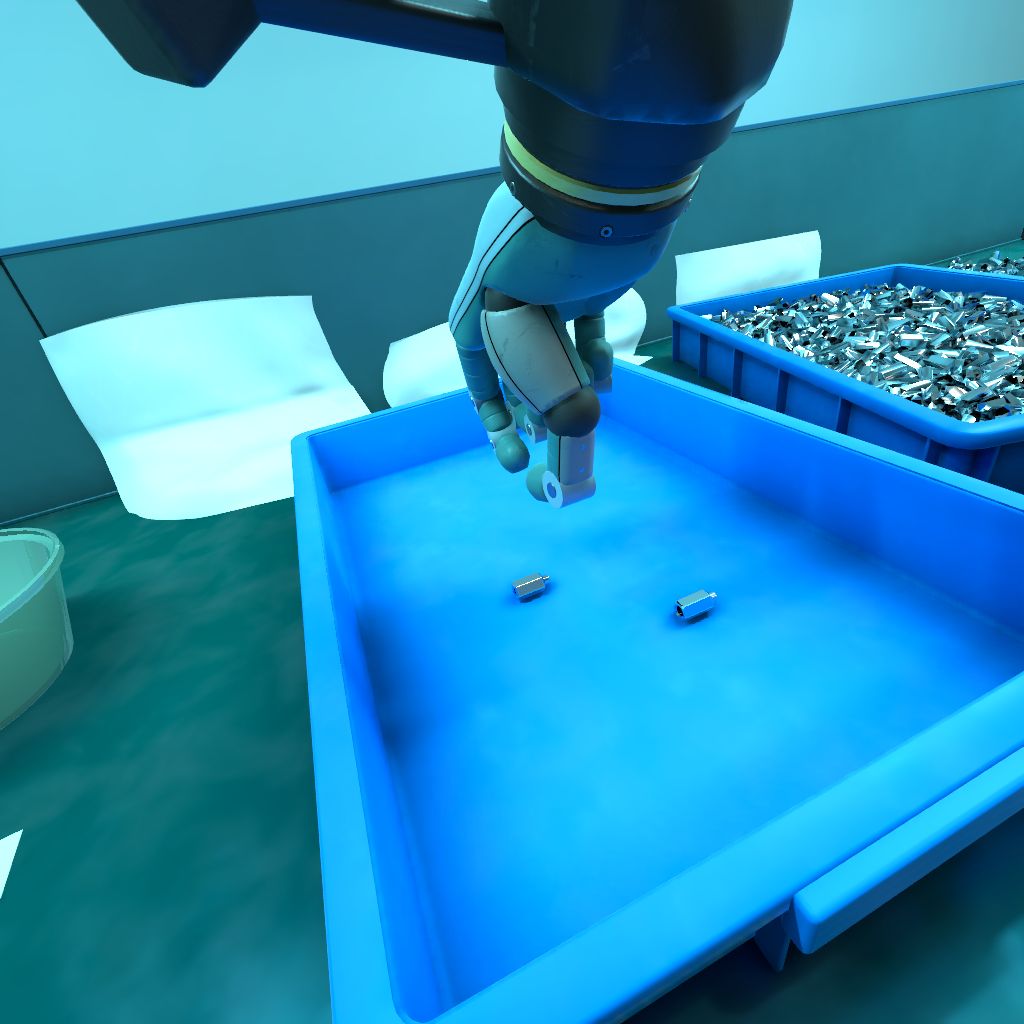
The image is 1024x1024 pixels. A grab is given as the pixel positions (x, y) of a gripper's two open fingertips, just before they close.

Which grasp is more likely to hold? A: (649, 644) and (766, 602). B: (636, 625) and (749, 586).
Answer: B

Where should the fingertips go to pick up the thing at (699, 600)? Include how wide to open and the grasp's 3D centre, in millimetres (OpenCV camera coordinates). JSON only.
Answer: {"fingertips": [[678, 591], [717, 629]], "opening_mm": 32, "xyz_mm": [93, 49, 262]}

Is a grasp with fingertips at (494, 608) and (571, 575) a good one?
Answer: Yes

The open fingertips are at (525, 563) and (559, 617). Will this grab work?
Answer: Yes

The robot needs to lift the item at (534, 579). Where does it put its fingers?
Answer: [[504, 568], [564, 615]]

